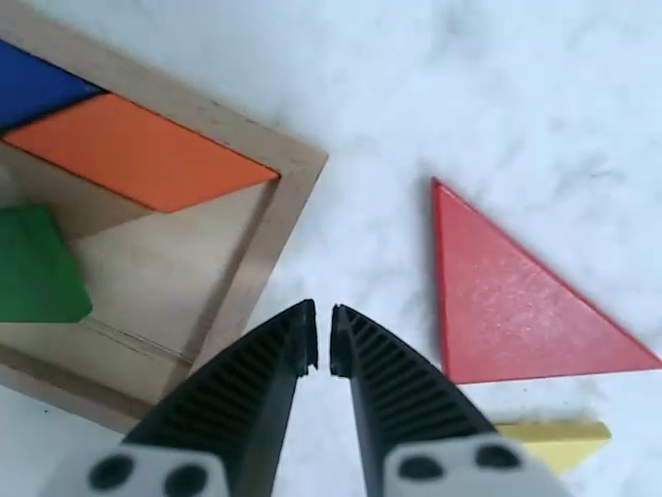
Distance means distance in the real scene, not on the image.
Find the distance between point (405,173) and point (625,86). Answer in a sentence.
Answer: distance from point (405,173) to point (625,86) is roughly 6.1 centimetres
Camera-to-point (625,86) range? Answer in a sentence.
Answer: In camera coordinates, point (625,86) has a depth of 12.2 centimetres.
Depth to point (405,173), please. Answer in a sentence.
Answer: The camera is separated from point (405,173) by 13.3 centimetres.
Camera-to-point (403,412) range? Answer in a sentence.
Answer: The depth of point (403,412) is 8.9 centimetres.
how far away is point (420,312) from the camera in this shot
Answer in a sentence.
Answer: The depth of point (420,312) is 15.0 centimetres.
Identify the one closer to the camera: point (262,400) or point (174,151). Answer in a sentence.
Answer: In the comparison between point (262,400) and point (174,151), the closer to the camera is point (262,400).
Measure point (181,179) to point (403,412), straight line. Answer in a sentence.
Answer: The direct distance between point (181,179) and point (403,412) works out to 8.2 centimetres.
